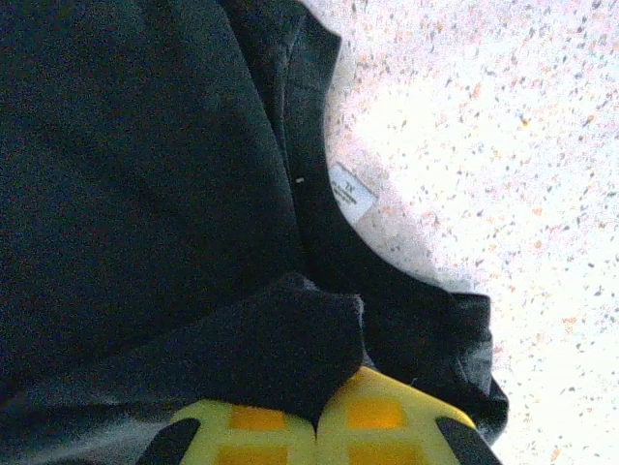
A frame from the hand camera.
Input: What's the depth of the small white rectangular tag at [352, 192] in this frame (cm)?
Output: approximately 20.4 cm
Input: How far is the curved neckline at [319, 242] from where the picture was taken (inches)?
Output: approximately 8.2 in
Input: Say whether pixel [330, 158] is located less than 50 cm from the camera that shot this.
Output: yes
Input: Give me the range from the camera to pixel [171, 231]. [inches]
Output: approximately 8.4 in
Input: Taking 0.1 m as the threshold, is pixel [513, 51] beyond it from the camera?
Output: yes
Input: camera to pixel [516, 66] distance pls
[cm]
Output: approximately 18.7 cm
